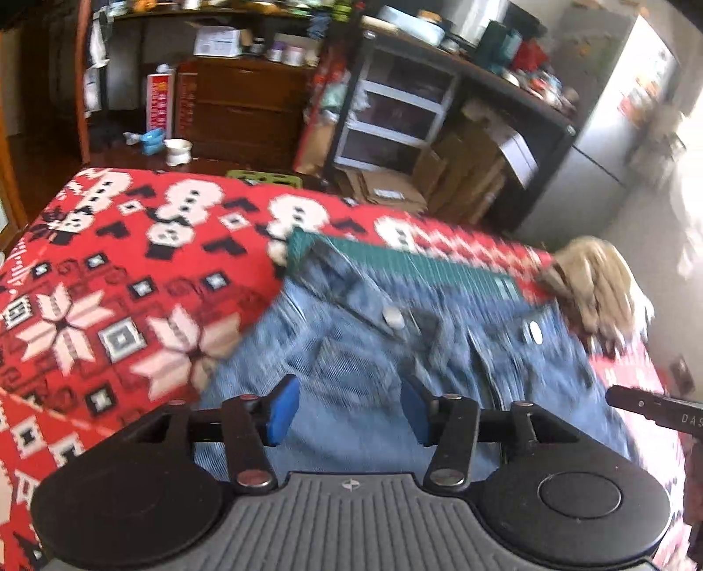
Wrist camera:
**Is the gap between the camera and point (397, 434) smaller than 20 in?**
yes

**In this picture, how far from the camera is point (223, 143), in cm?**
roughly 125.5 cm

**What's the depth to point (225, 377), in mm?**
roughly 205 mm

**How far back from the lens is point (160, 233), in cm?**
roughly 28.7 cm

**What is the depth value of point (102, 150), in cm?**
roughly 117.2 cm

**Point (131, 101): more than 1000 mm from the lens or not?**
yes

